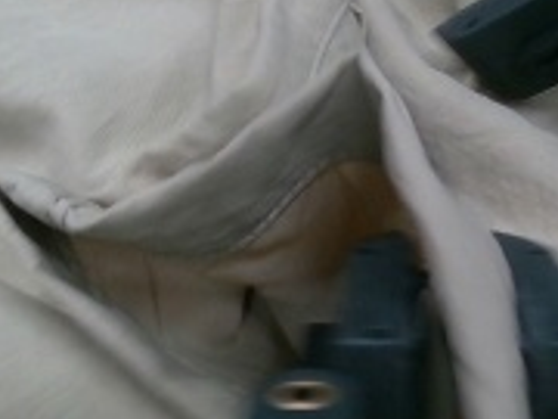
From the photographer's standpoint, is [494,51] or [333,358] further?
[494,51]

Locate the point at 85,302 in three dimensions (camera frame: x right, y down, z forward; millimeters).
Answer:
(-36, 18, 132)

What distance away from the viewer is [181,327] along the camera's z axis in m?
0.131

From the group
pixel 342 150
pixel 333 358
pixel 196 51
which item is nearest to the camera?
pixel 333 358

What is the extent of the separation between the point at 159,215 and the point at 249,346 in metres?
0.030

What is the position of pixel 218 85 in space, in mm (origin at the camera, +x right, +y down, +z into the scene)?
(-13, -28, 159)

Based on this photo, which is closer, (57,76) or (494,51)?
(494,51)

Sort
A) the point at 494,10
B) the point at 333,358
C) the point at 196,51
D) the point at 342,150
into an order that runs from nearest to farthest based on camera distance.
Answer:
the point at 333,358, the point at 494,10, the point at 342,150, the point at 196,51

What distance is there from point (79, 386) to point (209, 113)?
62 millimetres

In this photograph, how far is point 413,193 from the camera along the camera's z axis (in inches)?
4.14

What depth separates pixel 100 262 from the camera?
142 mm

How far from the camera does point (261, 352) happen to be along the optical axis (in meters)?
0.124

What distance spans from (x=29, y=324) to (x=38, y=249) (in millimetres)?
18

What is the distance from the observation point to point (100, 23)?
0.181 m

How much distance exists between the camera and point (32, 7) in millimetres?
182

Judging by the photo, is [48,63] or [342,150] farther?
[48,63]

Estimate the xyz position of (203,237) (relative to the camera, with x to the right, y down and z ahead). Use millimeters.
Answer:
(-14, 6, 136)

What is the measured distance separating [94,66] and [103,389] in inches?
3.34

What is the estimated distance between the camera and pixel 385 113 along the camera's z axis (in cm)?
12.6

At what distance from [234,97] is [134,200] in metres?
0.032

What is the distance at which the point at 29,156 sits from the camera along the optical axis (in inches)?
6.37

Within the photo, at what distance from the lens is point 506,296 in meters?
0.088
